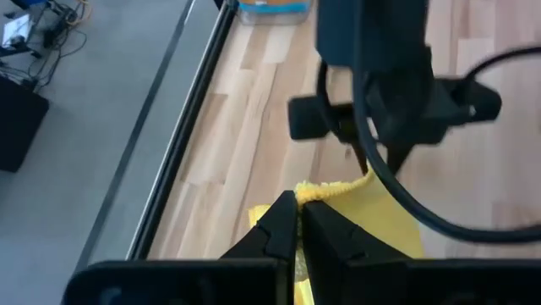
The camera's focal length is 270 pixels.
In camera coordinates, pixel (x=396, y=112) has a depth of 0.19 metres.
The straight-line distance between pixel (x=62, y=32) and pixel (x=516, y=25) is 3.32 metres.
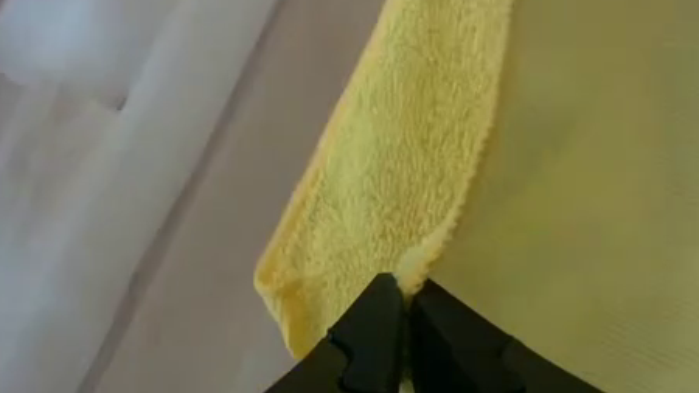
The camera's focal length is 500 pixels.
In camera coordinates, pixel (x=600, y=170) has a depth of 0.16 metres.
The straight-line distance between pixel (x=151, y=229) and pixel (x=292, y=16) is 0.09 metres.
